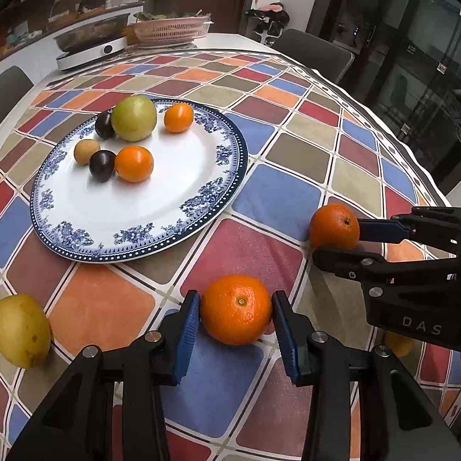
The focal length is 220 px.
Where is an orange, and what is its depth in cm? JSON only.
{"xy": [236, 308], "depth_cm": 10.2}
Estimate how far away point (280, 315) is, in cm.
9.8
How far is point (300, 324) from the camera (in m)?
0.089
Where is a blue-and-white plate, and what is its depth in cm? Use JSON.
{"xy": [175, 198], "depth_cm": 16.2}
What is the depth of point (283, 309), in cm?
10.0
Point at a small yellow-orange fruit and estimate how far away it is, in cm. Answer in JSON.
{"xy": [397, 344], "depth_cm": 11.5}
